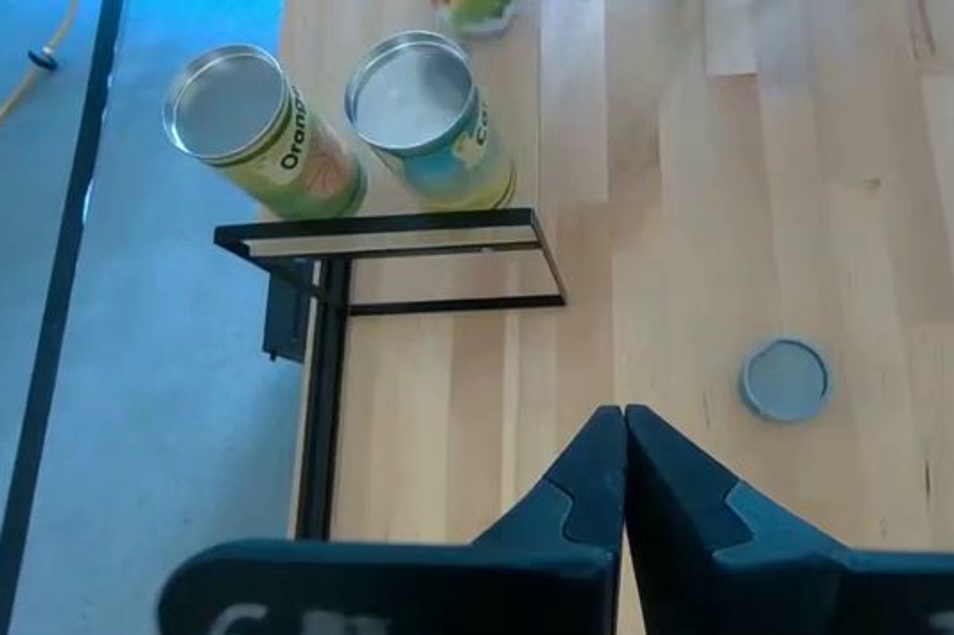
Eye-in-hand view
What's the actual width across the can located at (242, 122)? 5.9cm or so.
